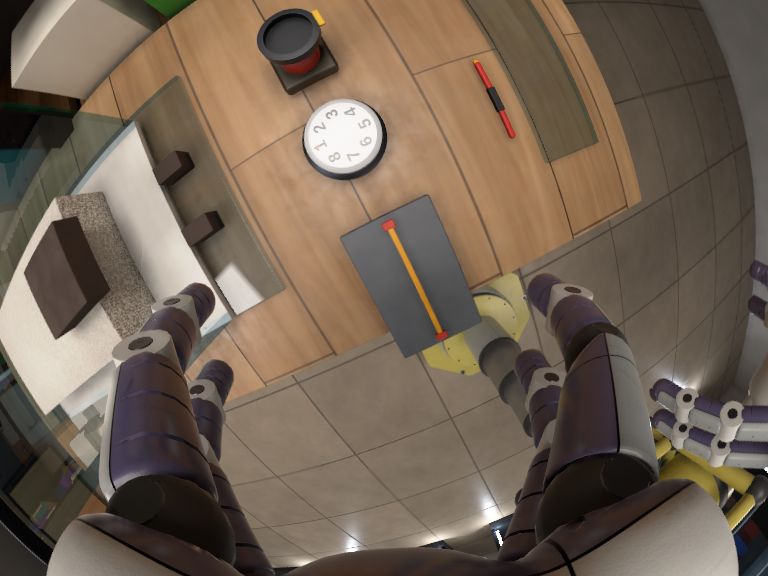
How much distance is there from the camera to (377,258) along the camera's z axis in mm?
439

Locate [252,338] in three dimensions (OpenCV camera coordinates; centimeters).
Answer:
(-22.1, 8.5, 48.3)

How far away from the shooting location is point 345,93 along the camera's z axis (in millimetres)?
375

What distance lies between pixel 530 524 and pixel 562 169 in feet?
1.63

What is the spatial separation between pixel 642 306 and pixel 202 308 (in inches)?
87.32

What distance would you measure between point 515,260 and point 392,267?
20.0cm

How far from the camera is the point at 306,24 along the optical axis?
269 millimetres

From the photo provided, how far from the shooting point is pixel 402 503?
6.224 ft

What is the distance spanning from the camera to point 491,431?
5.569ft

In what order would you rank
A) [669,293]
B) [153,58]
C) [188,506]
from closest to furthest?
[188,506] < [153,58] < [669,293]

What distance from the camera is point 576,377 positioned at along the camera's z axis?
8.4cm

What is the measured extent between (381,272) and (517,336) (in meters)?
1.23

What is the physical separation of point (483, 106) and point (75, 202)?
645mm

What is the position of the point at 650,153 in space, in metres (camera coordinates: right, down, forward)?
(1.545, -0.780, 1.201)

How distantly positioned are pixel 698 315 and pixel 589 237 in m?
1.59

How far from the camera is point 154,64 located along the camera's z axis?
0.32 metres

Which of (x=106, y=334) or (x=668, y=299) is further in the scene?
(x=668, y=299)

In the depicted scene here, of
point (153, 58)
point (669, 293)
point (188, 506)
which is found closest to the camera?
point (188, 506)

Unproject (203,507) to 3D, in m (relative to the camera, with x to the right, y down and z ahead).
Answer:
(-0.036, 0.044, 0.044)

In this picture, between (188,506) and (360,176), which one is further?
(360,176)

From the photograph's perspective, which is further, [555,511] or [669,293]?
[669,293]

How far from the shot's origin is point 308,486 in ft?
5.88

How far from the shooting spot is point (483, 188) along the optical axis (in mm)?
427
